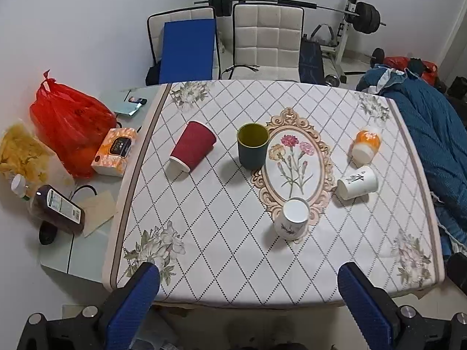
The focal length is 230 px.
1. how long the red paper cup at <193, 146> is?
roughly 0.119 m
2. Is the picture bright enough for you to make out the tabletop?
Yes, the scene is brightly lit and the tabletop is easy to make out.
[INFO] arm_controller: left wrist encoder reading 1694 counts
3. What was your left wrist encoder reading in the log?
1694 counts
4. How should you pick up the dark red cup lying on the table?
Grip it gently around its sides so it doesn't get crushed or roll away.
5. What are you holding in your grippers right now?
Nothing
